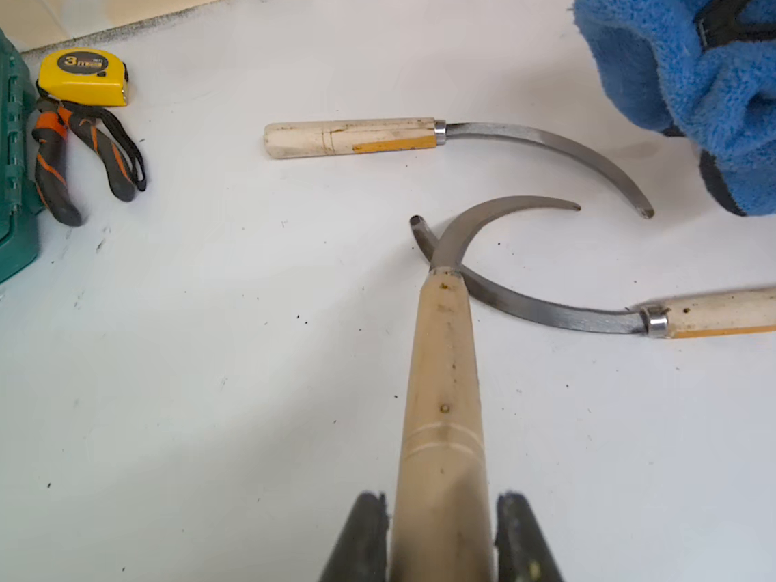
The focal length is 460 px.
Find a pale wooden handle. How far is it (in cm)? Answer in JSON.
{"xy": [441, 577], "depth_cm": 7.9}
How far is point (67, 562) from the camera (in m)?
0.22
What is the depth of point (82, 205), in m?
0.34
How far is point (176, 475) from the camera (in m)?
0.24
